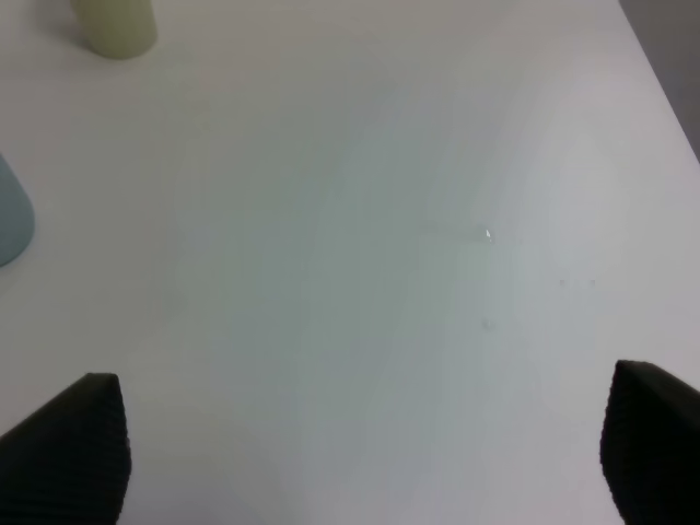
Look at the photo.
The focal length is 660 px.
* **range the pale green cup at (116, 24) to the point at (322, 220):** 23.2cm
* **range the point at (44, 27) to the point at (175, 431):** 40.3cm
* **range the point at (677, 179) to the point at (120, 409):** 43.7cm
